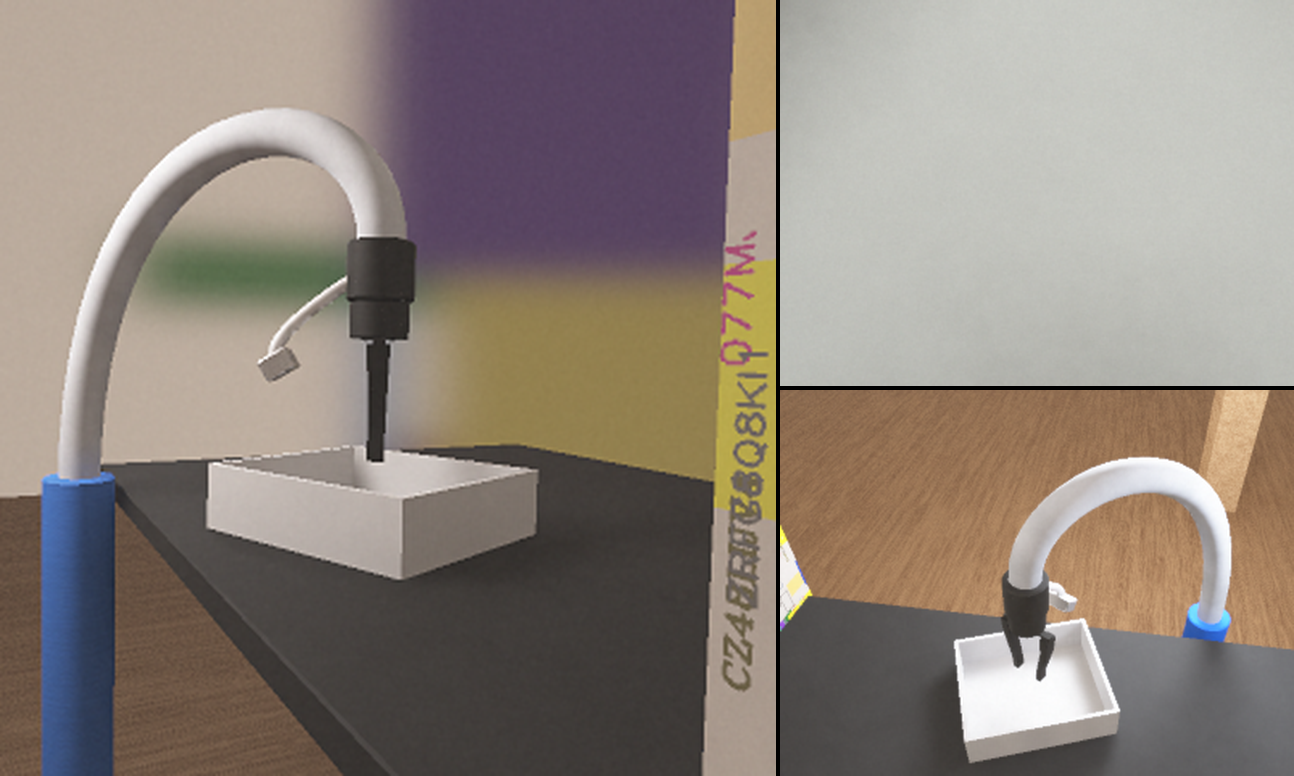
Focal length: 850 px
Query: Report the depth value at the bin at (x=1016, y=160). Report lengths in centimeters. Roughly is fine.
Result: 19
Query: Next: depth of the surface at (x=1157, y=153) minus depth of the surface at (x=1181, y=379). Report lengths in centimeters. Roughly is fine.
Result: -4
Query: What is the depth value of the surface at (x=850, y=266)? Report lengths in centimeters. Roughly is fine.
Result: 20
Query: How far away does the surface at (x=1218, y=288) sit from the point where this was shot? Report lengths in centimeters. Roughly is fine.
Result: 20
